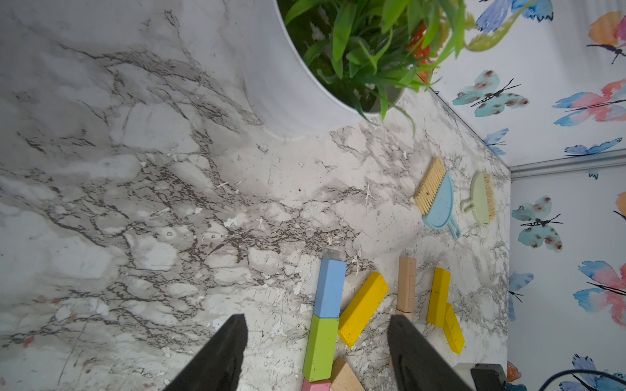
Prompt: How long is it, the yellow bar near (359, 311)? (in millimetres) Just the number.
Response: 94

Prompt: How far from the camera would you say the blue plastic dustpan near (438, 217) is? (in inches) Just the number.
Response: 16.4

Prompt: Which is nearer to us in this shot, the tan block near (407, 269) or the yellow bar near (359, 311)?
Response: yellow bar

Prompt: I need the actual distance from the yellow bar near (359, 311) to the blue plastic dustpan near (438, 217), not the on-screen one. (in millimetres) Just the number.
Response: 246

